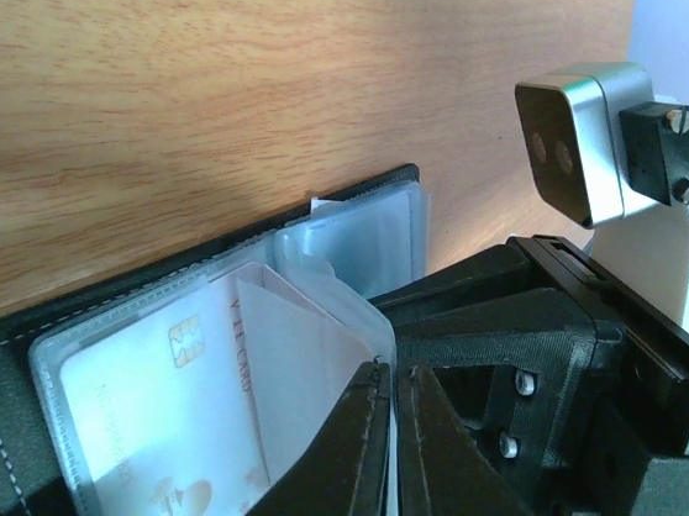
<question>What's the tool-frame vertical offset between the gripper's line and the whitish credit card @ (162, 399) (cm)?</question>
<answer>1.6 centimeters down.</answer>
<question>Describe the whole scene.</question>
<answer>A dark, stitched wallet or card holder lies open on a wood-grain surface, with clear plastic sleeves and a white chip card inside. A black gripper is pinching the edge of one of the clear sleeves. A silver device with a dark front is mounted at the upper right.</answer>
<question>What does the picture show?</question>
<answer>A black gripper is holding a clear plastic sleeve of an open card holder on a wooden surface.</answer>
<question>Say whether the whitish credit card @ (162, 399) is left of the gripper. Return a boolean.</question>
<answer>True</answer>
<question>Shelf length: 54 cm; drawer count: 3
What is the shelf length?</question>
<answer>54 cm</answer>
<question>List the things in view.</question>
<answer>A dark card holder with clear sleeves, a white chip card, a black gripper, a silver device and a wood-grain surface.</answer>
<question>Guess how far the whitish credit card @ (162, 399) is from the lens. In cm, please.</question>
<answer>11.3 centimeters.</answer>
